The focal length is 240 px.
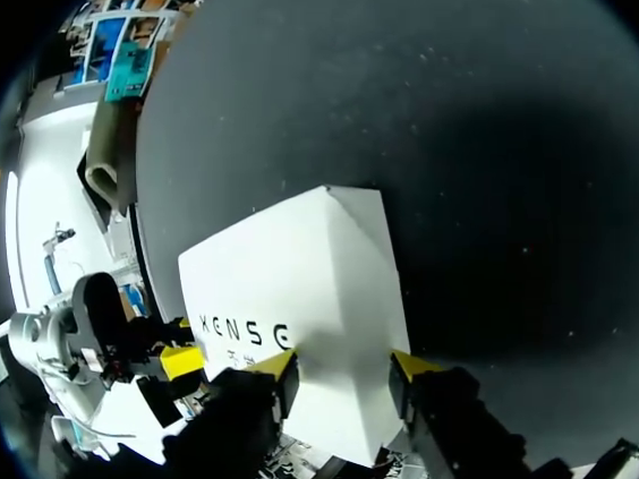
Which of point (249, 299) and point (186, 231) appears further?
point (186, 231)

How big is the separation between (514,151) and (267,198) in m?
0.155

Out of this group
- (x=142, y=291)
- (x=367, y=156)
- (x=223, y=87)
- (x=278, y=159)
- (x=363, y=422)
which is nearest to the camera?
(x=363, y=422)

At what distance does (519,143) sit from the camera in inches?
2.66

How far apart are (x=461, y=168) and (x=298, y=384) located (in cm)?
12.5

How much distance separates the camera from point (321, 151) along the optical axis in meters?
0.133

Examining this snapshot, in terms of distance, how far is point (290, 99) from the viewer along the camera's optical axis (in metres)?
0.140

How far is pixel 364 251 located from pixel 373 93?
0.083m

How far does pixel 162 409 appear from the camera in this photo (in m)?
1.728

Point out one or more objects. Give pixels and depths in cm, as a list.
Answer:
- box (304, 290): 9.6 cm

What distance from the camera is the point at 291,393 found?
0.281 ft

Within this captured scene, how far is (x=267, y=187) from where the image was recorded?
16.7 centimetres

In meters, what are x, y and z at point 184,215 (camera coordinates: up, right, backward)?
(0.036, -0.188, -0.291)

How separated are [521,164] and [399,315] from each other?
0.093 metres

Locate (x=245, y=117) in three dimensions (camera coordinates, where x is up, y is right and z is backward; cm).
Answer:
(10.2, -6.3, -17.2)

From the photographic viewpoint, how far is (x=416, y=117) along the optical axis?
95 mm

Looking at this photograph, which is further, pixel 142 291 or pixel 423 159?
pixel 142 291

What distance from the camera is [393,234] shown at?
0.378 ft
